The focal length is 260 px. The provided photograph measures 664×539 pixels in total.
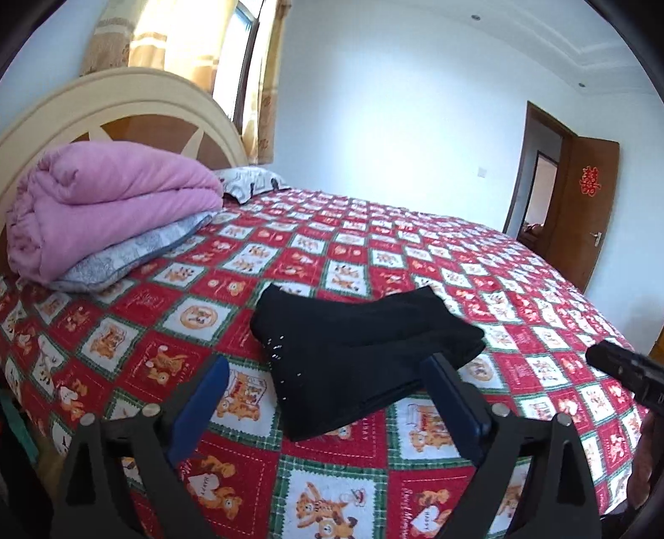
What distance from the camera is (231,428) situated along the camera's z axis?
18.5 cm

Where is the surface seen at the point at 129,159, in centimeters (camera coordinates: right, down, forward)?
(-35.8, -20.6, 32.4)

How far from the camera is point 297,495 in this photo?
143 millimetres

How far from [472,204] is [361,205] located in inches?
64.01

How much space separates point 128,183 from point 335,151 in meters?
2.09

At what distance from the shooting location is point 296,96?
195.4cm

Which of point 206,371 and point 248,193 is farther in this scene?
point 248,193

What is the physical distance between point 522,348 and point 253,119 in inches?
72.28

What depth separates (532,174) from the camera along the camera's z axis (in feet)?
10.61

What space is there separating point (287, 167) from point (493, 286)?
2105 mm

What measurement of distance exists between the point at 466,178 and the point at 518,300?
2066 mm

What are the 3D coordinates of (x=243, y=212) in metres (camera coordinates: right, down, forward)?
(-0.287, -0.188, 0.794)

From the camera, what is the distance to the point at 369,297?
0.43m

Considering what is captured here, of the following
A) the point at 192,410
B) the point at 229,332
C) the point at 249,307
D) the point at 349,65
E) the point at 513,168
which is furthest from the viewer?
the point at 513,168

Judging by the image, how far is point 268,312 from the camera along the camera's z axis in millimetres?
260

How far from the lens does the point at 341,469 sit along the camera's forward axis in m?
0.17

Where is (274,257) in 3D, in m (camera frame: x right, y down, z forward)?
(-0.120, -0.026, 0.527)

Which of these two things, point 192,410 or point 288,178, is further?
point 288,178

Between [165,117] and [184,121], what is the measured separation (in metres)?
0.14

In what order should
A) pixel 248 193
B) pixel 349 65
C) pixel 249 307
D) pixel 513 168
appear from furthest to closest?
1. pixel 513 168
2. pixel 349 65
3. pixel 248 193
4. pixel 249 307

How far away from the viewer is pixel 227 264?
45.5 cm

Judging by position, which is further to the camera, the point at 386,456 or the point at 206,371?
the point at 386,456

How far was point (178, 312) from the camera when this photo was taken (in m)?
0.30
